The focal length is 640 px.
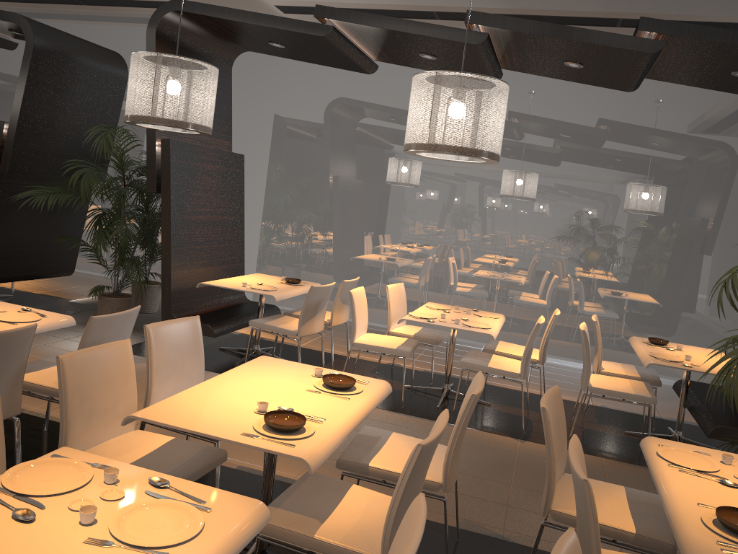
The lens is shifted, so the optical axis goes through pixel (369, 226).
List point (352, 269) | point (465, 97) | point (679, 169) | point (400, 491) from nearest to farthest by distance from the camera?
point (400, 491)
point (465, 97)
point (679, 169)
point (352, 269)

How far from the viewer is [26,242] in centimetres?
681

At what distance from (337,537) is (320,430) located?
0.42 metres

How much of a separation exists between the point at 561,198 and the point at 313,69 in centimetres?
360

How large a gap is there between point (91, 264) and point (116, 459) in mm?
7508

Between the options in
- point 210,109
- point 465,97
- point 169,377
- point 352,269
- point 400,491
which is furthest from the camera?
point 352,269

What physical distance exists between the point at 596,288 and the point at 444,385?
9.09 feet

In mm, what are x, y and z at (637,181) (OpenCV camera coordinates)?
(3092, -522, 7338)

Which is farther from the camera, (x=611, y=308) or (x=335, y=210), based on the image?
(x=335, y=210)

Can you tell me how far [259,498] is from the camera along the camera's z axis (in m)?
3.40

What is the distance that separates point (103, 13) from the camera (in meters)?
9.38

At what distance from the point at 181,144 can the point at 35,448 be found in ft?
9.70

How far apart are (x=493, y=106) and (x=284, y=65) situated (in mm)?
5251

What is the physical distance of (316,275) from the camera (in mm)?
8455

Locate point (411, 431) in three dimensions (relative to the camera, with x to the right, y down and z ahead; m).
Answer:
(0.32, 1.51, 4.71)

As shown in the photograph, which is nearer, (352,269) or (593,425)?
(593,425)

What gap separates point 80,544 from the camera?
61.6 inches

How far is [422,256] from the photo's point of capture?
805 centimetres

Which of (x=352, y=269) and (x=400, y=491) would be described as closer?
(x=400, y=491)

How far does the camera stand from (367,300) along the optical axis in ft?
27.1

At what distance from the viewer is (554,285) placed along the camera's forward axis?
24.9 ft

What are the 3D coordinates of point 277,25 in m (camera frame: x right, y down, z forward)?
(-0.77, -1.69, 5.35)

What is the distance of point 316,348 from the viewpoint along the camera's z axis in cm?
684
